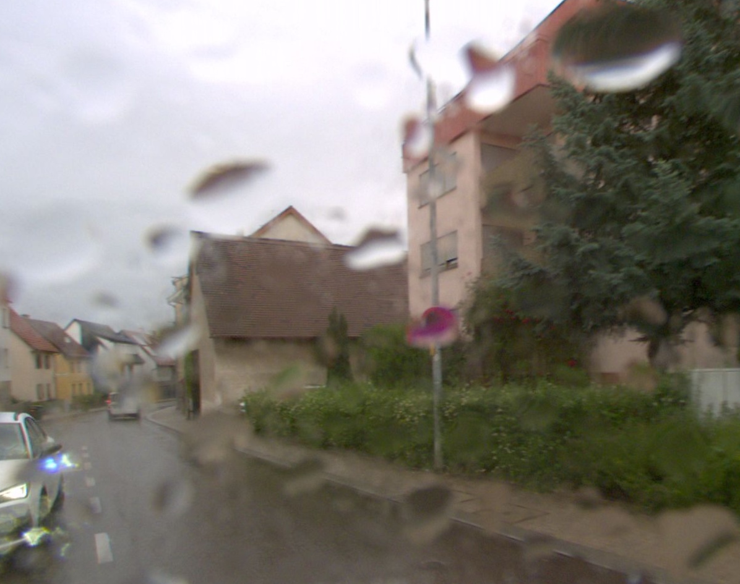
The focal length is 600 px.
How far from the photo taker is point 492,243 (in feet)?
35.1

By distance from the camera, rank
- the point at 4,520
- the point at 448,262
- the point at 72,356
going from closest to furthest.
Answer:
the point at 4,520 → the point at 448,262 → the point at 72,356

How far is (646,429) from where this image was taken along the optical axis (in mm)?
6500

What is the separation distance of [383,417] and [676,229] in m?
6.92

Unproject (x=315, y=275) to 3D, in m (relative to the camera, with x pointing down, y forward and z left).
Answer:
(-0.71, 33.51, 2.55)

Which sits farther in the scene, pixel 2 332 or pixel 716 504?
pixel 2 332

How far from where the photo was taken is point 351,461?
12311 millimetres

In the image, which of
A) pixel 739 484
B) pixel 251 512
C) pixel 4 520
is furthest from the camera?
pixel 251 512

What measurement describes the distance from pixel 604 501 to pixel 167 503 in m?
6.25

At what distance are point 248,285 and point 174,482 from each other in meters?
20.2

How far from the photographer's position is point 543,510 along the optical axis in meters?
7.45

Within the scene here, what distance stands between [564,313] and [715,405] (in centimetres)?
333

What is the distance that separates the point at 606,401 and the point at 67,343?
246 ft

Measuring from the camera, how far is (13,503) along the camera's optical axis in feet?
21.6

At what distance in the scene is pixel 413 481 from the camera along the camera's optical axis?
9.41 meters

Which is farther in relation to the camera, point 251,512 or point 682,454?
point 251,512

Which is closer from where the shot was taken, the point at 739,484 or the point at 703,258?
the point at 739,484

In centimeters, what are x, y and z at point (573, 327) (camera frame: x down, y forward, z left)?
(56, 966, -343)

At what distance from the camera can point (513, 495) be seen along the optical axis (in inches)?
294

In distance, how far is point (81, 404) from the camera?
65.4m

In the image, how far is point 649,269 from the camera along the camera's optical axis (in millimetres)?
8305

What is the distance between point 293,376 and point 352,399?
1688cm

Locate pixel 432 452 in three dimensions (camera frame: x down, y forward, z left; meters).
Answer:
(2.76, 10.24, -1.11)
